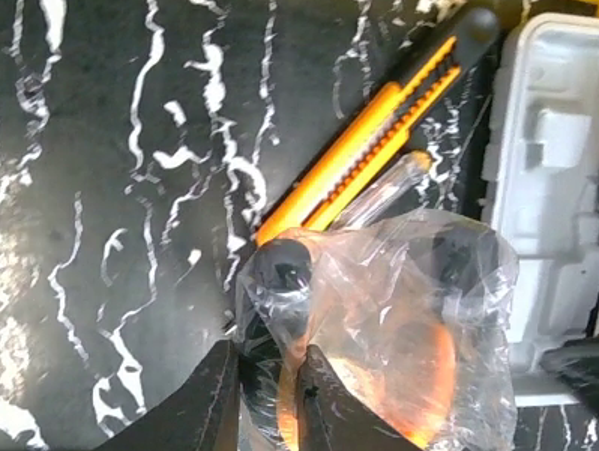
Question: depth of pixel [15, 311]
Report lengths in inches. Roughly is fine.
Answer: 11 inches

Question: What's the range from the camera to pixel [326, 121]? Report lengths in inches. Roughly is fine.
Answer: 11 inches

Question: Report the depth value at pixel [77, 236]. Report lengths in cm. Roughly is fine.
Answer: 27 centimeters

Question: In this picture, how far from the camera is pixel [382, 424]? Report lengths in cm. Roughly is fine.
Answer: 9 centimeters

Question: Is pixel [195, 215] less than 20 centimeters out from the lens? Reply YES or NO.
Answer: NO

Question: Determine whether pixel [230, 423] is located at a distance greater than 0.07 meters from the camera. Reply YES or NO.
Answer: YES

